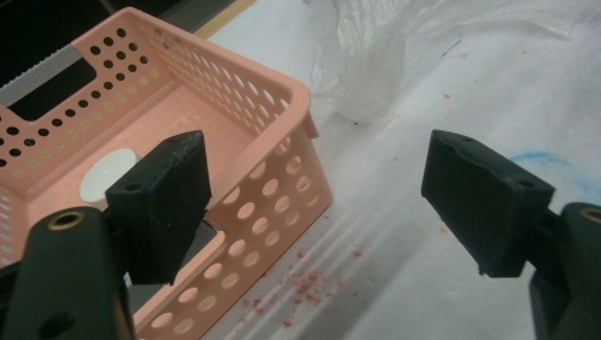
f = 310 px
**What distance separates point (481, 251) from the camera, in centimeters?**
It's roughly 8.2cm from the lens.

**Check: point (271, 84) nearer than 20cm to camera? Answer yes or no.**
yes

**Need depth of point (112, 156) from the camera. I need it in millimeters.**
The camera is 196mm from point (112, 156).

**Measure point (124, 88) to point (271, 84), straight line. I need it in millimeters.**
Best guess: 254mm.

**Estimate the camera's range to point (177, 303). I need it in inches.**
I'd say 5.4in.

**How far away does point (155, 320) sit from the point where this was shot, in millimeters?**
Somewhere near 135mm.

